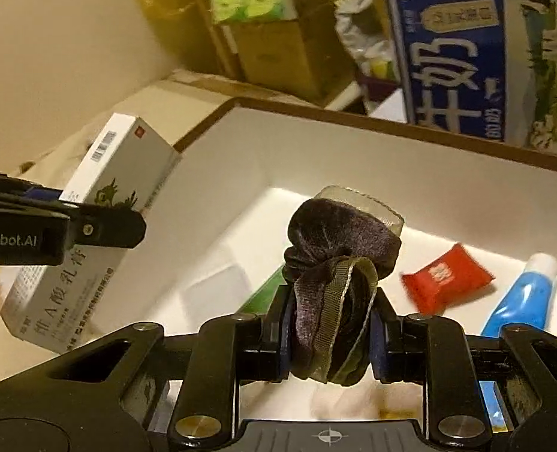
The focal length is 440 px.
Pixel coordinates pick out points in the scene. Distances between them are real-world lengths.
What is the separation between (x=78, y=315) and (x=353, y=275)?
16.7 cm

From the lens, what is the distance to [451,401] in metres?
0.06

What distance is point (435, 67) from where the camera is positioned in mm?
335

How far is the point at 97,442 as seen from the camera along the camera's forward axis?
5.5 centimetres

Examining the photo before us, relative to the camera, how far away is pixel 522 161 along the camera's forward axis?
267mm

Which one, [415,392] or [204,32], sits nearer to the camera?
[415,392]

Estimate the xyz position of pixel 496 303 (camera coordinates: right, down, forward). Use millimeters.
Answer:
(168, 63, 318)

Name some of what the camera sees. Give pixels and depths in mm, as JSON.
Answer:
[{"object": "dark velvet scrunchie", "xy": [340, 255], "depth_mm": 124}]

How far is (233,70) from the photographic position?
138.2cm

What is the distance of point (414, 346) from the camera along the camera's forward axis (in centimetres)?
9.4

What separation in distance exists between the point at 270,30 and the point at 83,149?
2.489 feet

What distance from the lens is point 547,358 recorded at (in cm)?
7.4

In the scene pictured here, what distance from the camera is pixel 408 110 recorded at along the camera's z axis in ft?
1.25

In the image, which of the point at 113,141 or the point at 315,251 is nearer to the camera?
the point at 315,251

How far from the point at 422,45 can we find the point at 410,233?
0.17 meters

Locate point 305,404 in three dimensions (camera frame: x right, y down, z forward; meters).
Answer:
(0.017, 0.132, 0.313)

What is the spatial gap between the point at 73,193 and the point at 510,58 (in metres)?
0.32

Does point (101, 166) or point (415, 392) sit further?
point (415, 392)
